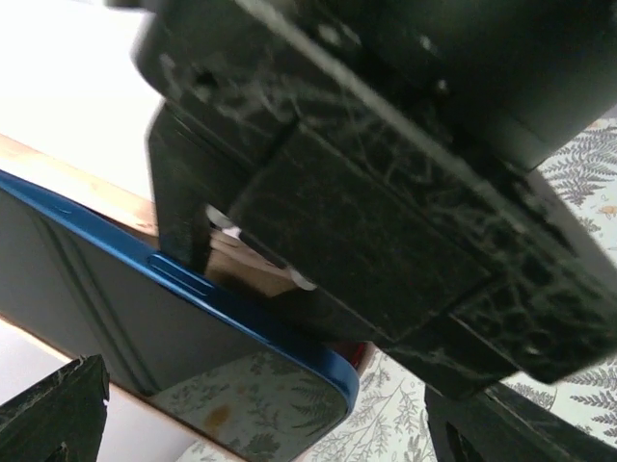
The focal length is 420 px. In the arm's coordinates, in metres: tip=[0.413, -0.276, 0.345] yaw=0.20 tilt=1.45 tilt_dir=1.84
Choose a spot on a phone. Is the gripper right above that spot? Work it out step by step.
Phone: at (89, 279)
Spot straight below the gripper: (292, 412)
Error right in the image ~ -0.035 m
Error up in the image ~ 0.022 m
Image right, in the arm's axes = (cos(yaw), sin(yaw)) = (cos(0.20), sin(0.20)) = (0.980, 0.199)
Image up, in the arm's axes = (-sin(yaw), cos(yaw)) = (-0.199, 0.980)
Move = error right * image right + error up * image up = -0.035 * (0.980, 0.199) + 0.022 * (-0.199, 0.980) = (-0.039, 0.015) m
Target = tip + move = (0.413, -0.276) + (-0.039, 0.015) = (0.374, -0.261) m
Distance to move = sqrt((-0.039)**2 + 0.015**2) = 0.042 m
Lined up (within 0.02 m)? 0.042 >= 0.02, so no
